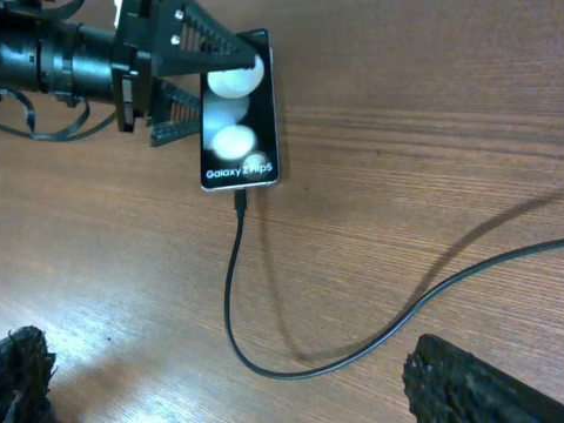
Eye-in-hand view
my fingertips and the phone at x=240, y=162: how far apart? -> 10.1 in
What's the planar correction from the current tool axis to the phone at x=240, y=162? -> right: 0.2 in, then down: 1.2 in
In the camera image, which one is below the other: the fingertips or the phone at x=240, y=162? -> the fingertips
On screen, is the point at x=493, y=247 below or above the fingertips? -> above
